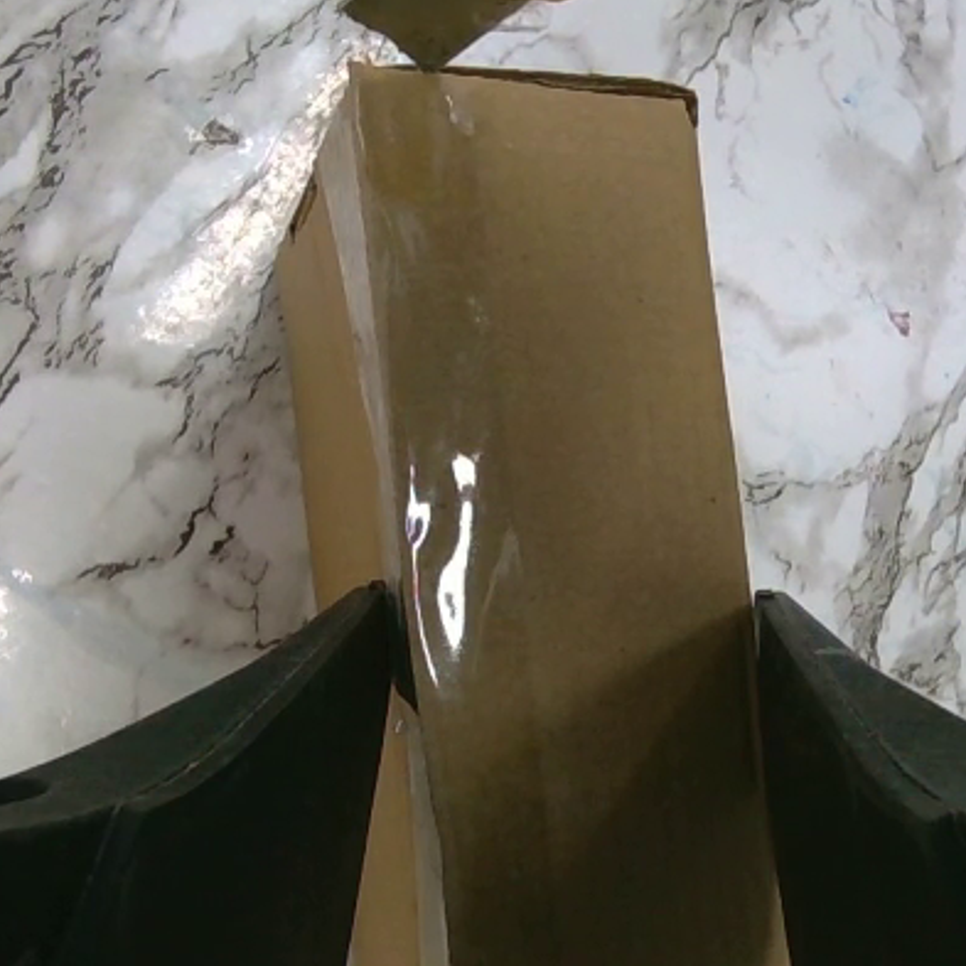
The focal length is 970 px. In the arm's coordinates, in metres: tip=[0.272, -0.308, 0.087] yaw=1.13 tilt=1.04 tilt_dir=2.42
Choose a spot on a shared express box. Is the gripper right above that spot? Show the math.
Shared express box: pixel (561, 510)
Going straight down, the gripper lands at: (572, 614)
Gap right in the picture ≈ -0.012 m
Gap up in the picture ≈ 0.014 m
Picture right, in the arm's axes = (cos(yaw), sin(yaw)) = (cos(1.13), sin(1.13)) = (0.427, 0.904)
Picture up, in the arm's axes = (-sin(yaw), cos(yaw)) = (-0.904, 0.427)
Move = gap right × picture right + gap up × picture up = -0.012 × (0.427, 0.904) + 0.014 × (-0.904, 0.427) = (-0.018, -0.005) m
Target = tip + move = (0.272, -0.308) + (-0.018, -0.005) = (0.254, -0.313) m
Length of the move = √((-0.018)² + (-0.005)²) = 0.019 m
Lined up (within 0.02 m)? 0.019 < 0.02, so yes
